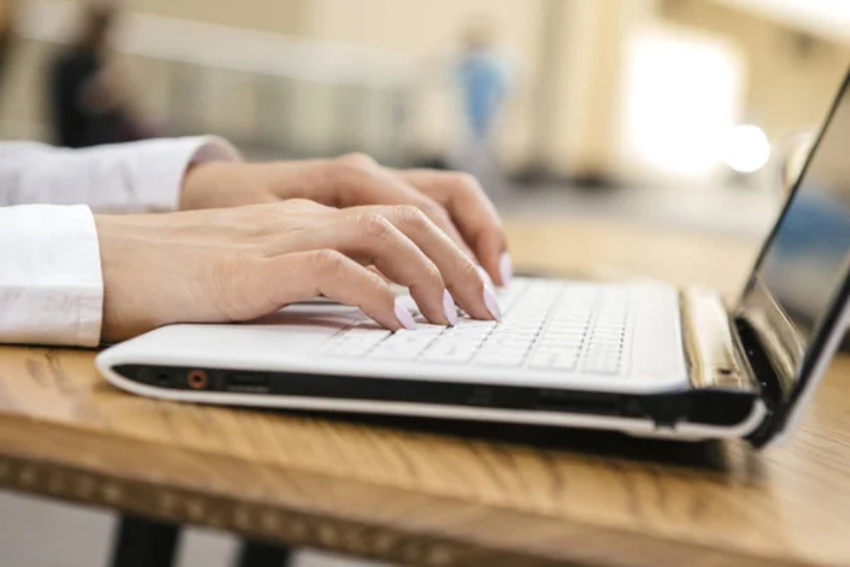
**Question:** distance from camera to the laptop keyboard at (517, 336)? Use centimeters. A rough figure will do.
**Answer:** It's 61 cm away.

